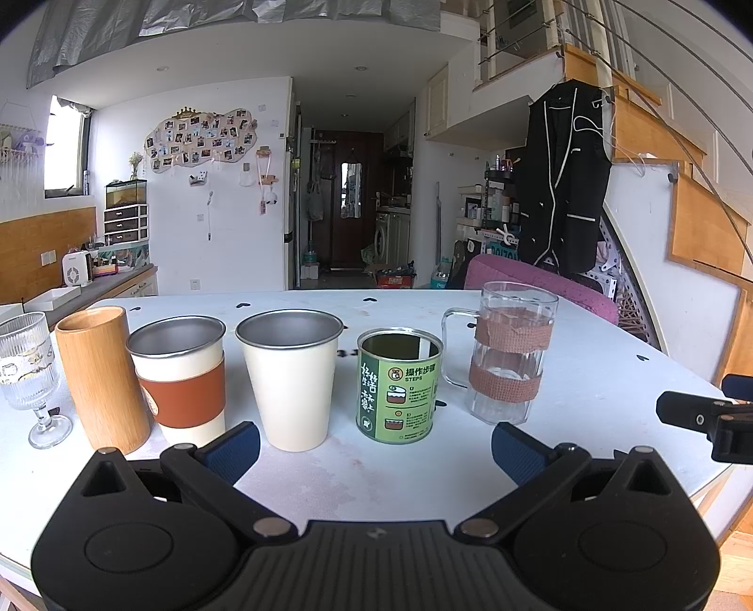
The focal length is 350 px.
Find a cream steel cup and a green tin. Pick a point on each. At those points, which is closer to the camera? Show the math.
Cream steel cup: at (292, 376), depth ≈ 23.2 cm
Green tin: at (399, 386), depth ≈ 26.3 cm
Depths: 23.2 < 26.3
Answer: cream steel cup
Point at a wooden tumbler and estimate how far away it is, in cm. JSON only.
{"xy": [101, 376], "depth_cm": 20.3}
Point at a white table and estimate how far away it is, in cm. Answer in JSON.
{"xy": [588, 376], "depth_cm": 40.6}
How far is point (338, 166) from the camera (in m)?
3.97
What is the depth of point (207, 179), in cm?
210.9
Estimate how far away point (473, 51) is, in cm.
131.0
